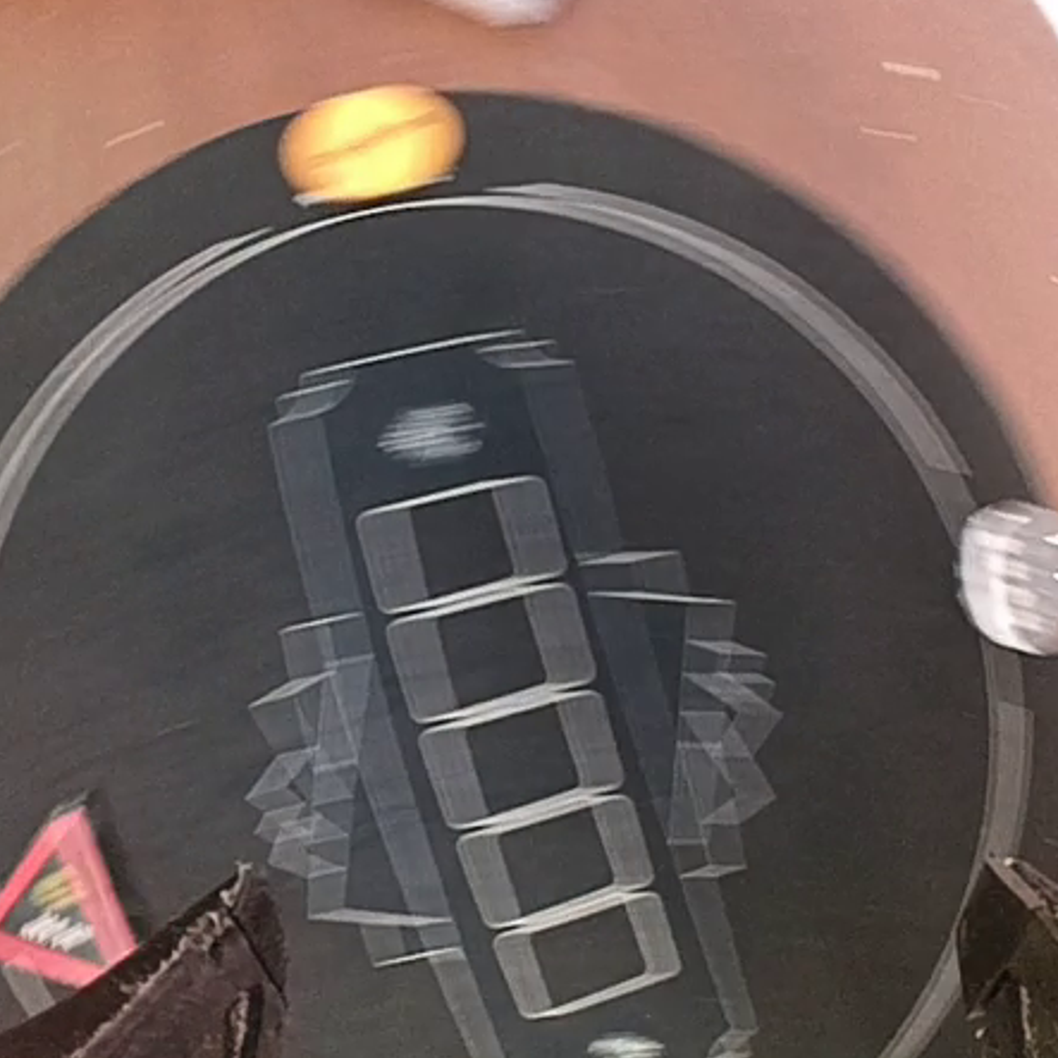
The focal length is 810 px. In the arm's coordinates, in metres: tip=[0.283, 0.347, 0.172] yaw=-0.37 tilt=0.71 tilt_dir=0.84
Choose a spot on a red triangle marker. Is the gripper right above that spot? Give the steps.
Red triangle marker: at (58, 925)
Where the gripper would land: (488, 791)
Gap right in the picture ≈ -0.143 m
Gap up in the picture ≈ -0.052 m
Picture right, in the arm's axes = (cos(yaw), sin(yaw)) = (cos(-0.37), sin(-0.37)) = (0.932, -0.362)
Picture up, in the arm's axes = (-sin(yaw), cos(yaw)) = (0.362, 0.932)
Move = gap right × picture right + gap up × picture up = -0.143 × (0.932, -0.362) + (-0.052) × (0.362, 0.932) = (-0.152, 0.003) m
Target = tip + move = (0.283, 0.347) + (-0.152, 0.003) = (0.131, 0.350) m
Distance to move = √((-0.152)² + 0.003²) = 0.152 m
Lined up (within 0.02 m)? 0.152 ≥ 0.02, so no
